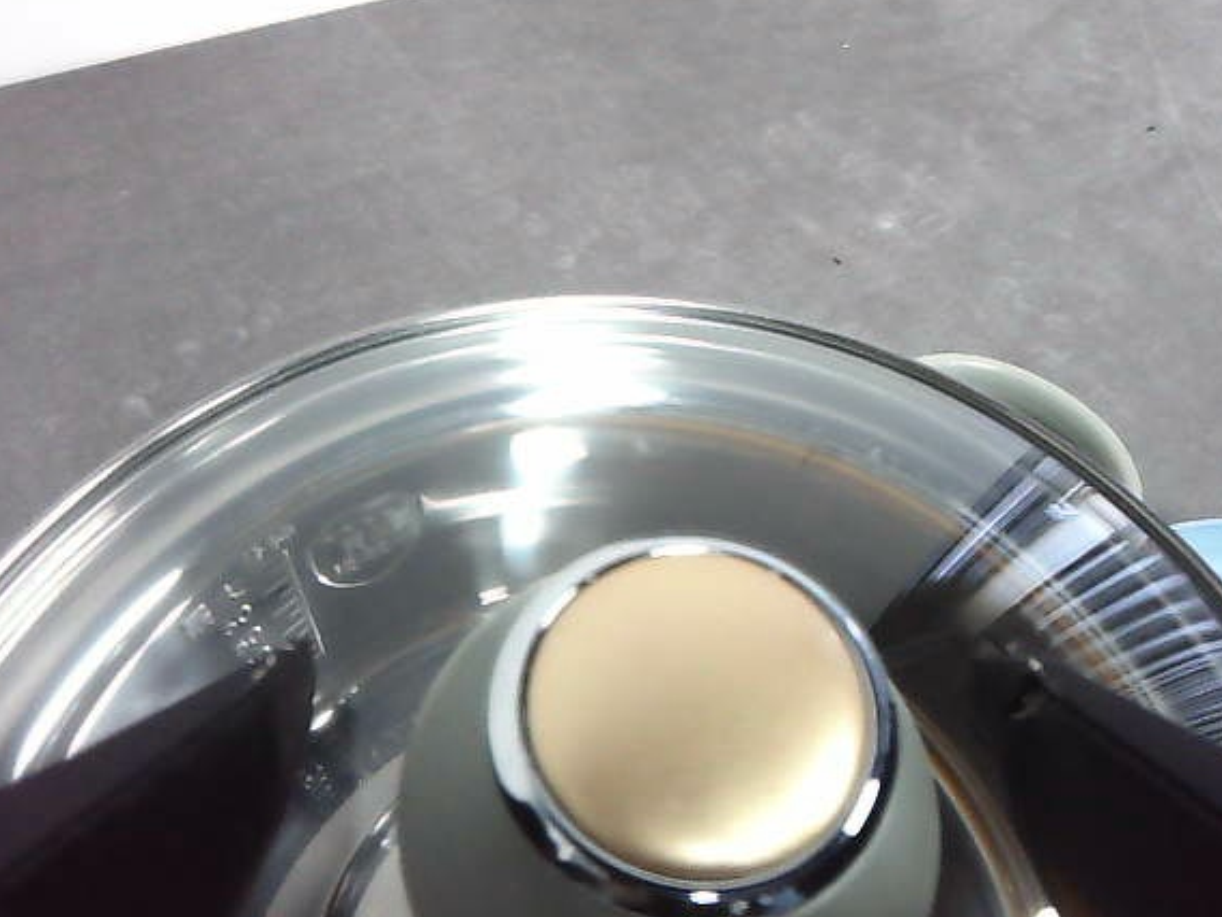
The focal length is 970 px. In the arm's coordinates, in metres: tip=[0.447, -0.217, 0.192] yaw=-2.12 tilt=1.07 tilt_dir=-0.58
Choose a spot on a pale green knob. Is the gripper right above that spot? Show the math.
Pale green knob: pixel (685, 782)
Spot straight below the gripper: (645, 667)
Offset right in the picture: about 0.003 m
Offset up in the picture: about -0.023 m
Picture right, in the arm's axes = (cos(yaw), sin(yaw)) = (cos(-2.12), sin(-2.12)) = (-0.522, -0.853)
Picture up, in the arm's axes = (-sin(yaw), cos(yaw)) = (0.853, -0.522)
Move = offset right * picture right + offset up * picture up = 0.003 * (-0.522, -0.853) + (-0.023) * (0.853, -0.522) = (-0.021, 0.009) m
Target = tip + move = (0.447, -0.217) + (-0.021, 0.009) = (0.426, -0.208) m
Distance to move = sqrt((-0.021)^2 + 0.009^2) = 0.023 m
Lined up (within 0.02 m)? 0.023 >= 0.02, so no
